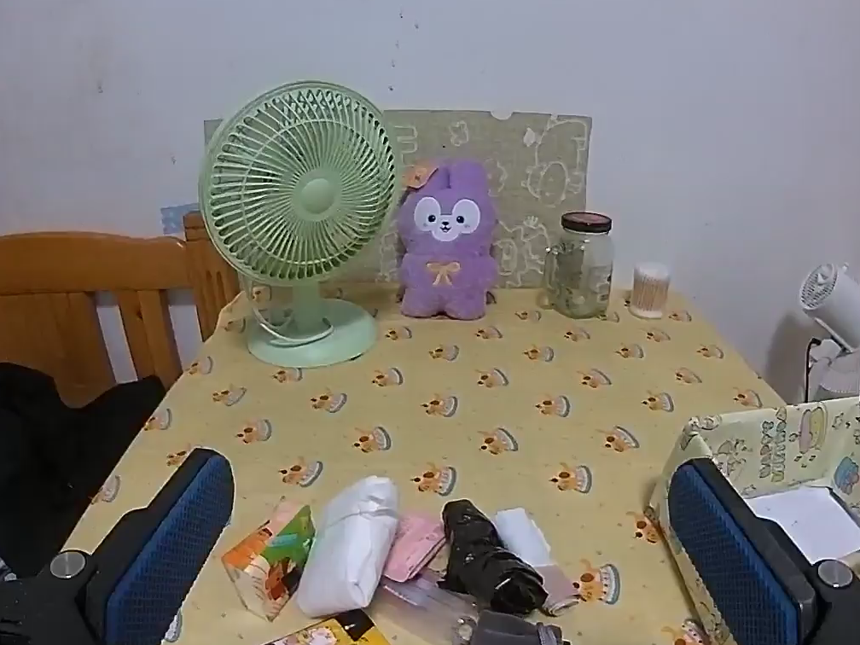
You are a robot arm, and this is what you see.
- From the camera's view, to catch the purple plush before it topples sideways into the green fan, put the support on its left or right side?
A. right B. left
- B. left
- If you resized a life-size image of the purple plush to match the actual dimensions of the black roll, would you be shrinking it?
A. no B. yes
- B. yes
- To slide the black roll away from the green fan, which way do I push it, right or left, from the camera's view?
A. left B. right
- B. right
- For the black roll and the green fan to be equally far from the camera by moving only the green fan, should the green fan go toward the camera or away from the camera?
A. away from the camera B. toward the camera
- B. toward the camera
- Dragging the swab holder @ [650, 290] to the left in the image: away from the centre or toward the centre?
A. toward the centre B. away from the centre
- A. toward the centre
- Scanning the photo from top to bottom, do you reach the green fan before the black roll?
A. no B. yes
- B. yes
